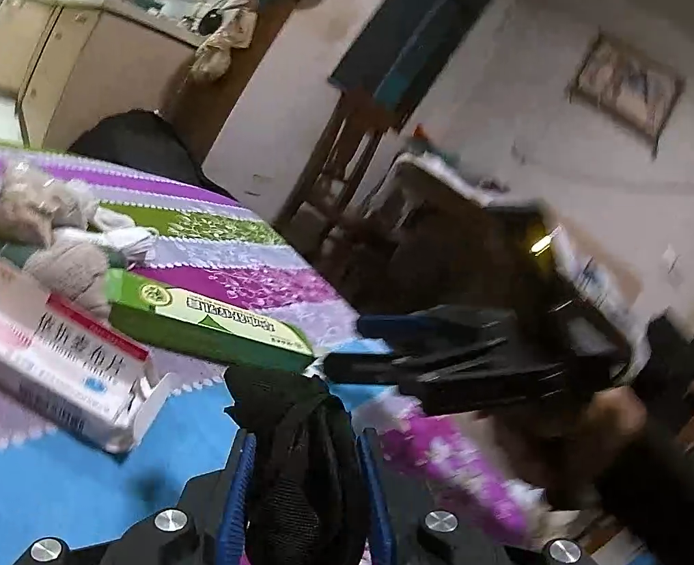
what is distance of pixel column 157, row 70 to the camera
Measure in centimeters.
About 135.8 cm
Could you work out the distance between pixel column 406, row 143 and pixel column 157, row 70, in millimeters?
About 1369 mm
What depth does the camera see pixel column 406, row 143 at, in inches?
About 88.5 in
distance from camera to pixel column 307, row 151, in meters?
About 1.809 m
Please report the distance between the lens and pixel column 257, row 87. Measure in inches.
About 56.0 in
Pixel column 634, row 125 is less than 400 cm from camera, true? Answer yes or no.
Yes
